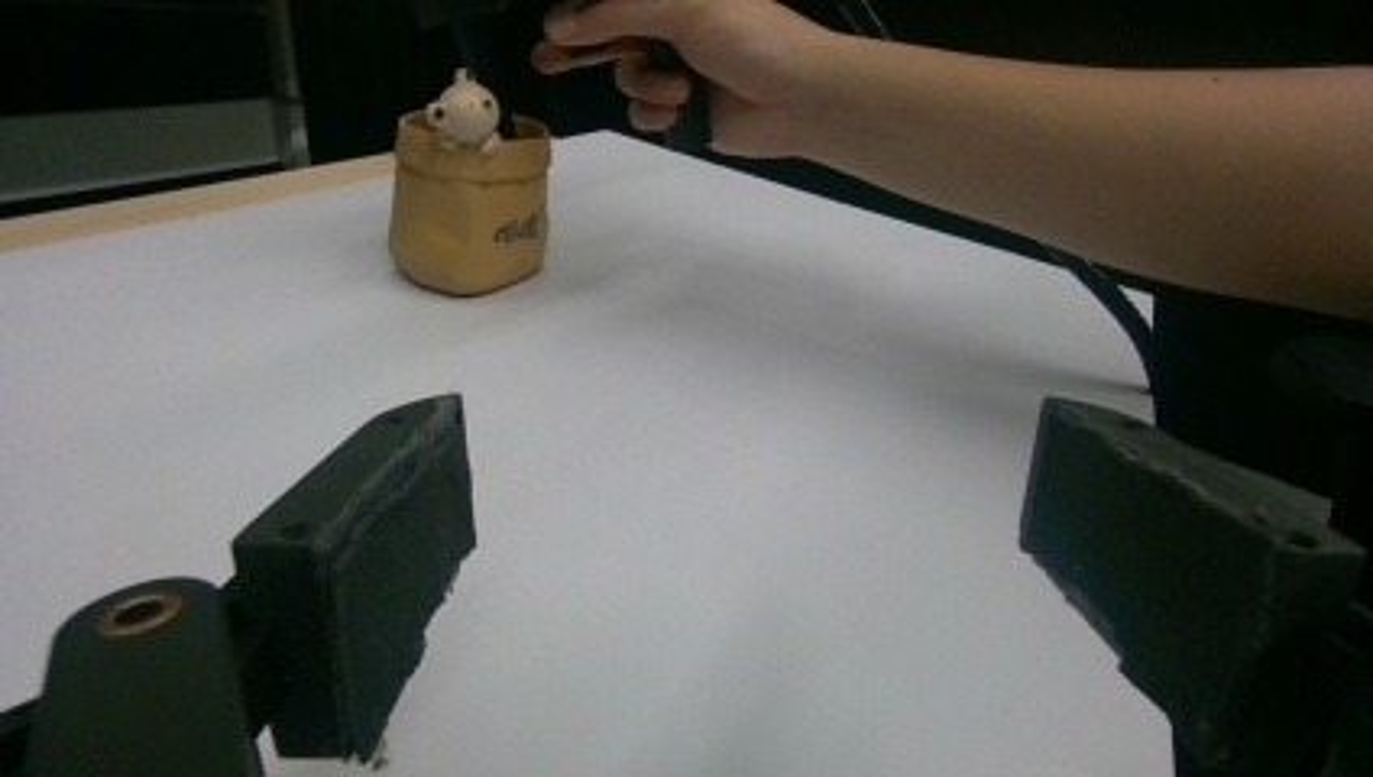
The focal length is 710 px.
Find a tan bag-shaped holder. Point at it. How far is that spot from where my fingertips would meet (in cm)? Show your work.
Where the fingertips would meet: at (746, 435), depth ≈ 11.4 cm
Tan bag-shaped holder: at (471, 202), depth ≈ 33.8 cm
Ahead = object depth - fingertip depth = 33.8 - 11.4 = 22.4 cm
Right of the fingertips ≈ -11.3 cm
Down from the fingertips ≈ -9.7 cm
Total distance = sqrt(ahead^2 + right^2 + down^2) = sqrt(22.4^2 + (-11.3)^2 + (-9.7)^2) = 26.9 cm
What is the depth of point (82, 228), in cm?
40.2
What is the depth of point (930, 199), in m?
0.32
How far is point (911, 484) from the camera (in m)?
0.29
